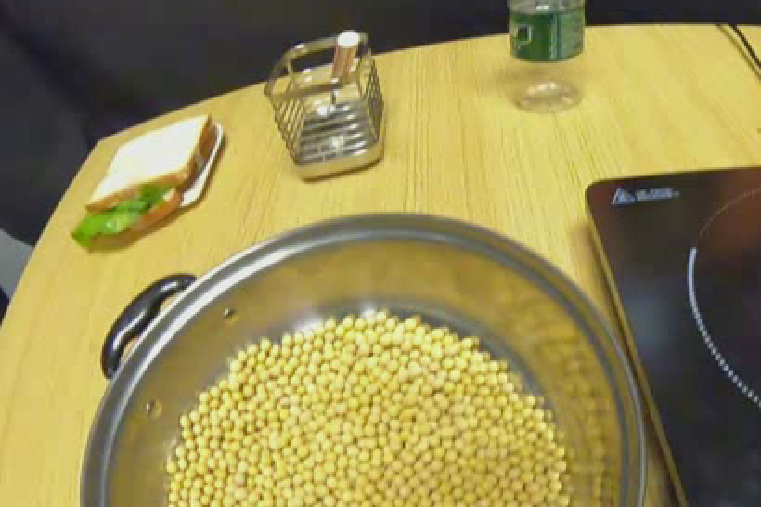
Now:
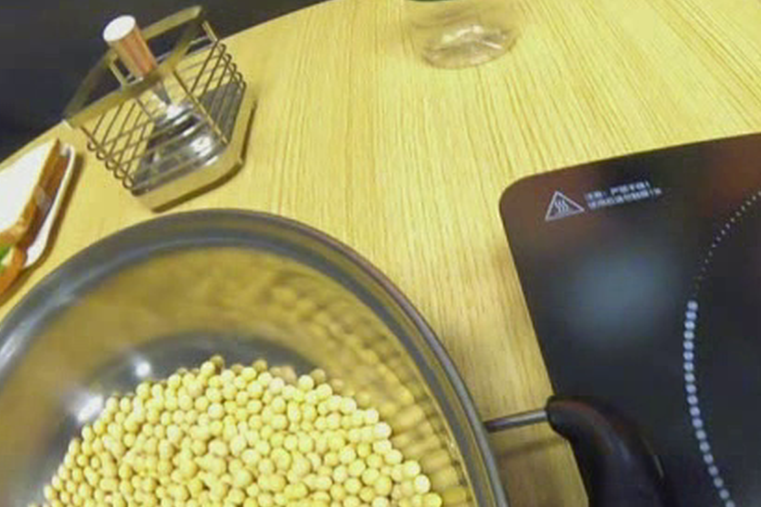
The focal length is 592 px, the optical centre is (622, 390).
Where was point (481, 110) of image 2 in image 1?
[558, 144]
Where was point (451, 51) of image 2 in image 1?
[536, 99]
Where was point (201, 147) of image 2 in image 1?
[345, 141]
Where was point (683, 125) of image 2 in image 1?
[694, 163]
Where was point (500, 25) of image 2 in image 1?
[570, 84]
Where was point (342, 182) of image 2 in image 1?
[460, 180]
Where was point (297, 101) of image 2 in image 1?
[420, 118]
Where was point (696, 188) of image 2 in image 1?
[700, 194]
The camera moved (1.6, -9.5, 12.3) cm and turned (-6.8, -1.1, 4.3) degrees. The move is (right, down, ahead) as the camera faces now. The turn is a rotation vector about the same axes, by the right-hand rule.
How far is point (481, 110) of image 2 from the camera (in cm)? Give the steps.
In image 1: (558, 144)
Lens distortion: too large to triangulate
Depth ~ 28.2 cm
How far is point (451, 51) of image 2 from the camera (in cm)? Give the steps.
In image 1: (536, 99)
Lens distortion: too large to triangulate
Depth ~ 28.9 cm
